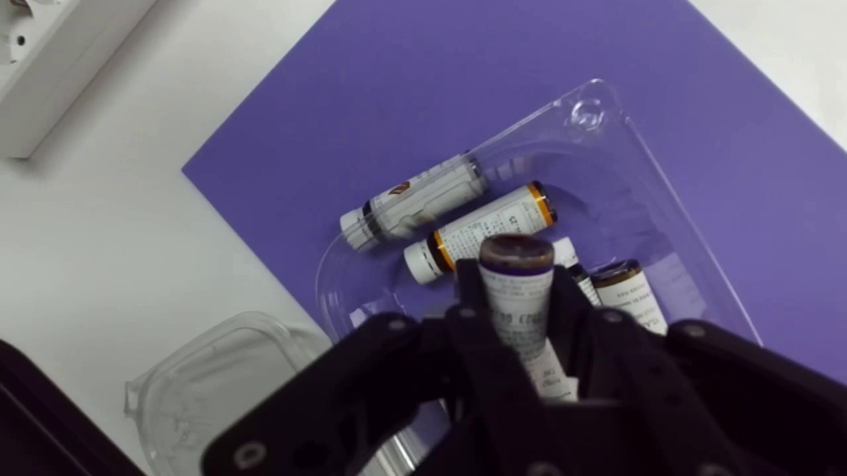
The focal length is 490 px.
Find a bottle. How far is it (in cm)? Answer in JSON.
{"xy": [519, 213], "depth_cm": 23.6}
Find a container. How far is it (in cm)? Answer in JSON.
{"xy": [574, 147], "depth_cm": 19.8}
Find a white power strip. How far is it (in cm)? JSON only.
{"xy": [63, 35], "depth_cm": 26.3}
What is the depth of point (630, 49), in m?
0.248
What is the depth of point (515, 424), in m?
0.079
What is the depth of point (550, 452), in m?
0.073
